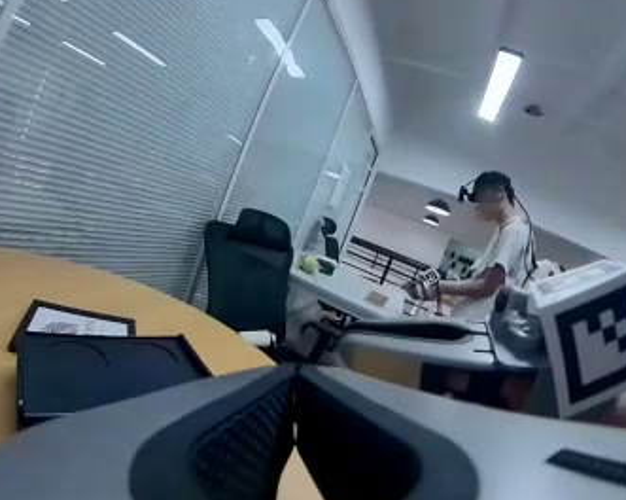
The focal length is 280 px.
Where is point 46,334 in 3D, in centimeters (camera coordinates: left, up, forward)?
(34.6, -11.8, 28.2)

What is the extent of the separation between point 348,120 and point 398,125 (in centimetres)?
203.4

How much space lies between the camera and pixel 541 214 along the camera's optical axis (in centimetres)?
369.3

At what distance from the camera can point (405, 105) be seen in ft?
12.726

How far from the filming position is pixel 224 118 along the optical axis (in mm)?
1159

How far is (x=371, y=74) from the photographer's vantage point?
2547mm

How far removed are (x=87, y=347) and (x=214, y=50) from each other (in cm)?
112.9

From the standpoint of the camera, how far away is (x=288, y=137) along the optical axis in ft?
5.552

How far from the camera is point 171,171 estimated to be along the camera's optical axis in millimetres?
1023

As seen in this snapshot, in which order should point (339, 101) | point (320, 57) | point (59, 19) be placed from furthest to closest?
1. point (339, 101)
2. point (320, 57)
3. point (59, 19)

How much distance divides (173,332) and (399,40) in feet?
12.226

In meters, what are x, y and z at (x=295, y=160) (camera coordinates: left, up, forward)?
(0.112, 0.616, 1.892)

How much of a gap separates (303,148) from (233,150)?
2.450 ft

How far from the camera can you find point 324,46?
5.343 ft

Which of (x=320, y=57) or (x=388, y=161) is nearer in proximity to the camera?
(x=320, y=57)

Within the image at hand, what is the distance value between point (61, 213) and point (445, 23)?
3.549m

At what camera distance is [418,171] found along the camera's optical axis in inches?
161.50

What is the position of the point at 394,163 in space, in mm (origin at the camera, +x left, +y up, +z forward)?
(-1254, 1301, 4184)

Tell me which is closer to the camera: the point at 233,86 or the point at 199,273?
the point at 233,86

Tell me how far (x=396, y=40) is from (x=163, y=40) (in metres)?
3.157

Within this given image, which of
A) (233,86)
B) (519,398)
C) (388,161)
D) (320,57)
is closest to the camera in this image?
(519,398)

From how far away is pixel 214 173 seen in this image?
4.102 ft

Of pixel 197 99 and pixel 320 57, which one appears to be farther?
pixel 320 57
